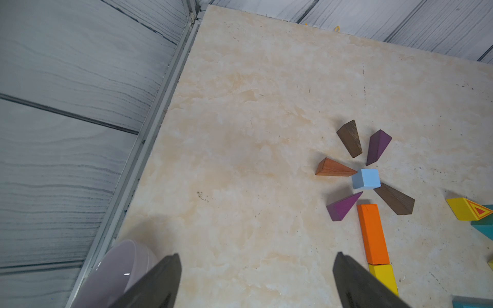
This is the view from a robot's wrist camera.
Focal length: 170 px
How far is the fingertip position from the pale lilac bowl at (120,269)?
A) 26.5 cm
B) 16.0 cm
A
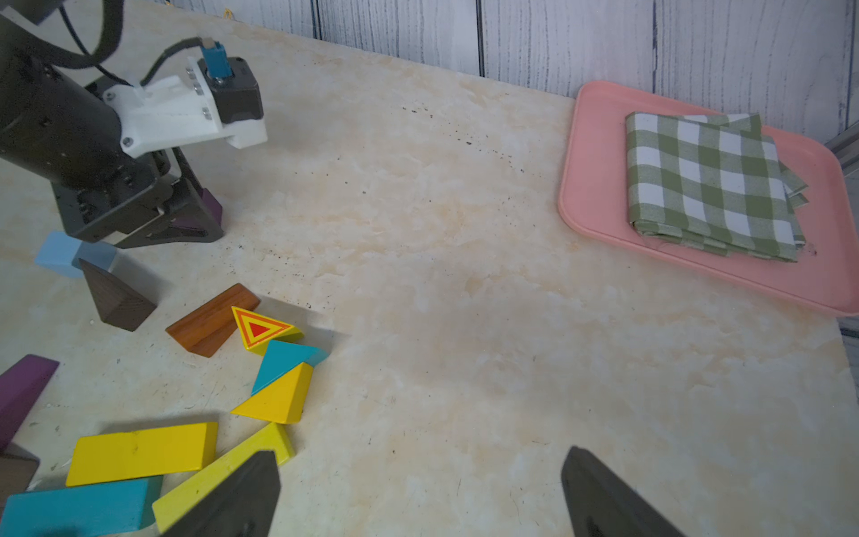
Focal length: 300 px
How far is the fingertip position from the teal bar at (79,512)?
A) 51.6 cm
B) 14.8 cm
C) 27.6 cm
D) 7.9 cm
C
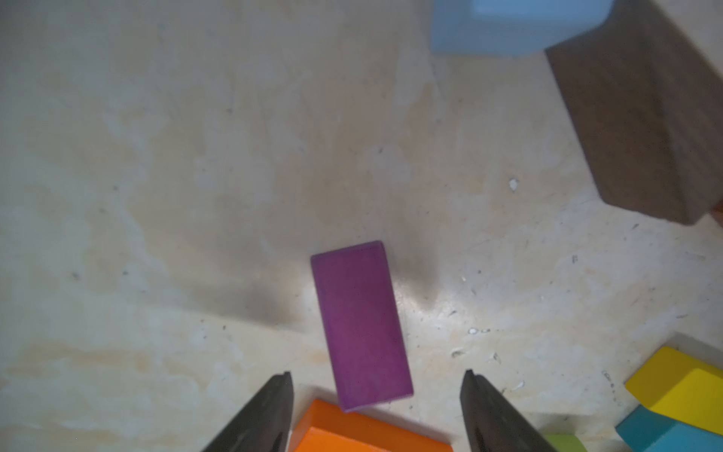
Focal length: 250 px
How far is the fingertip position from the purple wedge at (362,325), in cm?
2.1 cm
